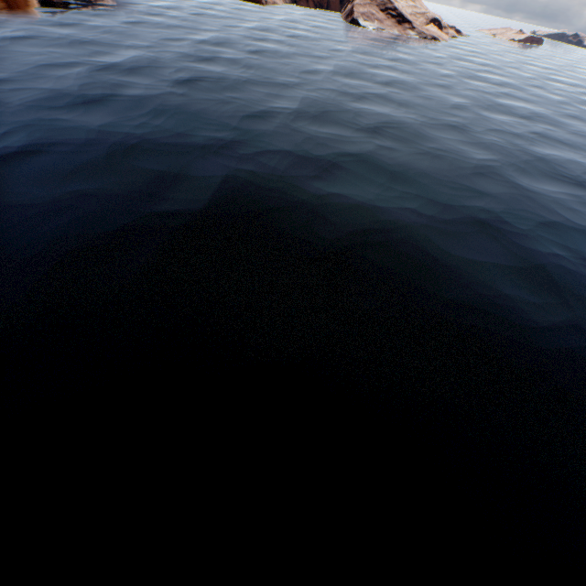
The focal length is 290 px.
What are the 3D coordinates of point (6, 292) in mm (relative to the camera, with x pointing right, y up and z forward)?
(-10727, 17, 10984)

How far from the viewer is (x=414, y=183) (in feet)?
71.7

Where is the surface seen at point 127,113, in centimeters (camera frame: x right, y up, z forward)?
(-1303, 1418, 2309)

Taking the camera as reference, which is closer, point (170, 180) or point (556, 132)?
point (170, 180)

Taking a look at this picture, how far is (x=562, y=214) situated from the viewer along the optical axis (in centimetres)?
2172

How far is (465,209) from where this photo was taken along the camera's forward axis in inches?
799

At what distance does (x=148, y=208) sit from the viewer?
15.5 metres

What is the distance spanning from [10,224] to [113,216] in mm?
4145

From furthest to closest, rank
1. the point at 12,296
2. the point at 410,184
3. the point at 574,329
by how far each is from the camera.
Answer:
the point at 410,184, the point at 574,329, the point at 12,296

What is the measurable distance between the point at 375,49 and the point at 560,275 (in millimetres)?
65544

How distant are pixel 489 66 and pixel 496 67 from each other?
2.16 m

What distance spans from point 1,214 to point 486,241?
1018 inches

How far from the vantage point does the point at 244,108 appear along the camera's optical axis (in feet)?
89.5

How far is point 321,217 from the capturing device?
56.1 feet

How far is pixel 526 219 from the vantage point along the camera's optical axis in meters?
20.5

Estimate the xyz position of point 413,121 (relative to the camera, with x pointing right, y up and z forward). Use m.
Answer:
(13.08, 18.65, 31.83)

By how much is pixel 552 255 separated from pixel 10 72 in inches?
1732

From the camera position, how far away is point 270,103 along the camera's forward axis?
29.3m

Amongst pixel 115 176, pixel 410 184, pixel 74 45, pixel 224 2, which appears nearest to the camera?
pixel 115 176

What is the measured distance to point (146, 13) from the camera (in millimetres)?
51781

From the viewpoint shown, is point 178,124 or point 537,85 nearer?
point 178,124

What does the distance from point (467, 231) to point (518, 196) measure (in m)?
8.73

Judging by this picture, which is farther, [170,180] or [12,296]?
[170,180]
